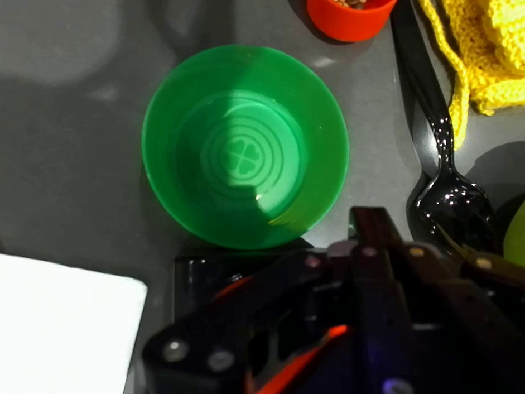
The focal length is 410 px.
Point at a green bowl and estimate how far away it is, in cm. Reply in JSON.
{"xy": [245, 148], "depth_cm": 27.9}
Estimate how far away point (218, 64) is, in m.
0.25
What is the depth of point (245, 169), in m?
0.28
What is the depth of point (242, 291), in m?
0.11
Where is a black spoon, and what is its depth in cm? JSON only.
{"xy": [432, 103], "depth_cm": 29.9}
